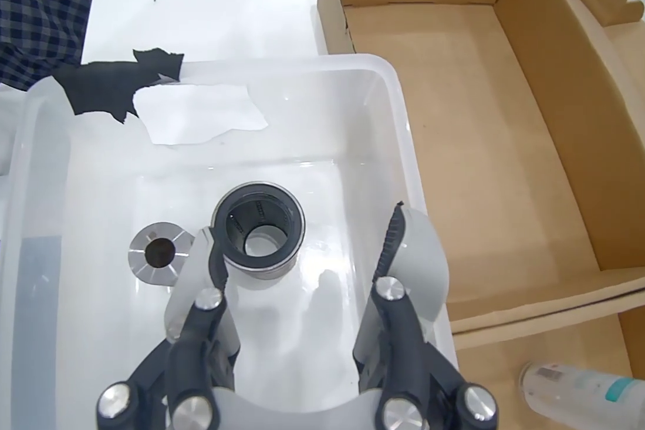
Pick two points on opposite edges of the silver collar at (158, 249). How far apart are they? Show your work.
Actual size ≈ 3.8 cm
Edge pixels: (144, 282), (170, 222)
Size in the image = sqrt((170 - 144)^2 + (282 - 222)^2) = 65 px
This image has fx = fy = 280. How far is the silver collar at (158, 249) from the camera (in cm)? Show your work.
Distance = focal length * actual size / size in the image = 280 * 3.8 / 65 = 16.4 cm
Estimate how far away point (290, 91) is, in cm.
16.4
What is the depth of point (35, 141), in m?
0.13
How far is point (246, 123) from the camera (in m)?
0.19
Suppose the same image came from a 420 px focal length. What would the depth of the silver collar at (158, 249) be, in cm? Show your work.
Distance = focal length * actual size / size in the image = 420 * 3.8 / 65 = 24.6 cm
